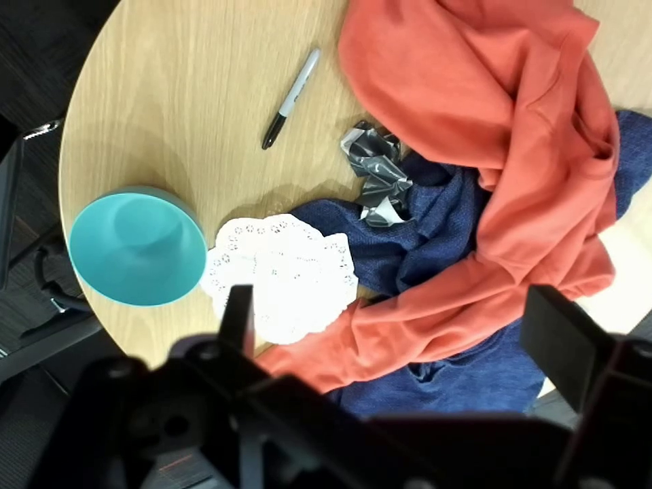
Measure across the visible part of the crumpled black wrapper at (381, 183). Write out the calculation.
Actual span ≈ 13.9 cm
Endpoints: (364, 121), (393, 225)
Span in the image = sqrt((393 - 364)^2 + (225 - 121)^2) = 108 px
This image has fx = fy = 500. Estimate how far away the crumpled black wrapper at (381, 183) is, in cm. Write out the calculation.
Depth = focal length * actual span / span in the image = 500 * 13.9 / 108 = 64.4 cm
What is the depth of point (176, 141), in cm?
60.5
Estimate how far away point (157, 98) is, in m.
0.577
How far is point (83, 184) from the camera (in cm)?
62.4
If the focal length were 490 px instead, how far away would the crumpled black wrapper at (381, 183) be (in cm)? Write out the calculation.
Depth = focal length * actual span / span in the image = 490 * 13.9 / 108 = 63.1 cm
